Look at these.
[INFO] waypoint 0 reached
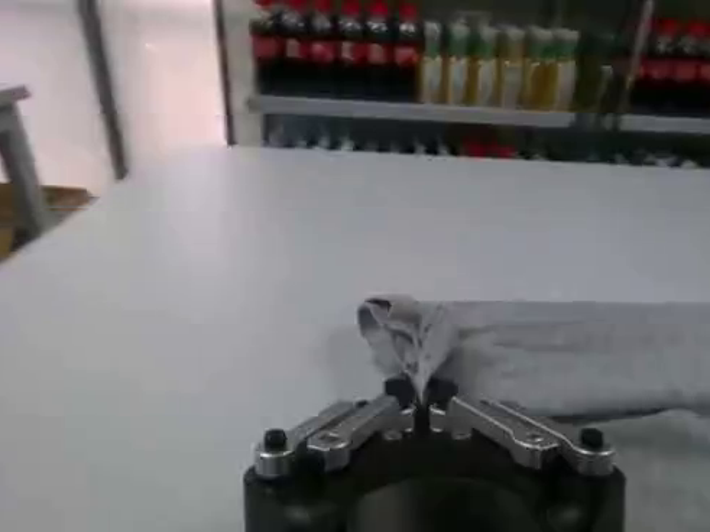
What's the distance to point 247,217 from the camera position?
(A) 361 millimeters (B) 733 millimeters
A
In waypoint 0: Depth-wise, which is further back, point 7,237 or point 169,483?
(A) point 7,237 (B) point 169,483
A
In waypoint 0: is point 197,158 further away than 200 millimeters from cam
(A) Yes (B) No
A
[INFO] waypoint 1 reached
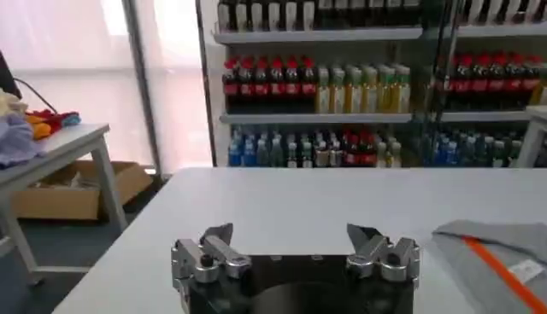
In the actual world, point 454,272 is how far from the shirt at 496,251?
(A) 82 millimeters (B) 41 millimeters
A
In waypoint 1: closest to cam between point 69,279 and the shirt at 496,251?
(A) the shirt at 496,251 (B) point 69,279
A
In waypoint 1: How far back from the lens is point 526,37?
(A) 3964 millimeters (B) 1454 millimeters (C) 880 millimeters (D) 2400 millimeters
B
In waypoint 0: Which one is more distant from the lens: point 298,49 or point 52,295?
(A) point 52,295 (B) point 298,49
B
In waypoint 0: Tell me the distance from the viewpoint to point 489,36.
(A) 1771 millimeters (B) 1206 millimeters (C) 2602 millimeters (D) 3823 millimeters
B
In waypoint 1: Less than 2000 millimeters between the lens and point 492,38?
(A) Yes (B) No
A
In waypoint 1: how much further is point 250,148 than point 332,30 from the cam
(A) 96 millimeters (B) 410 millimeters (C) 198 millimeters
C
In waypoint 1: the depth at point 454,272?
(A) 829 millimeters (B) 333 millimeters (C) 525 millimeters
B
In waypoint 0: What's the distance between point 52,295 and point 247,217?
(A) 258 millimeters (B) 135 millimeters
B
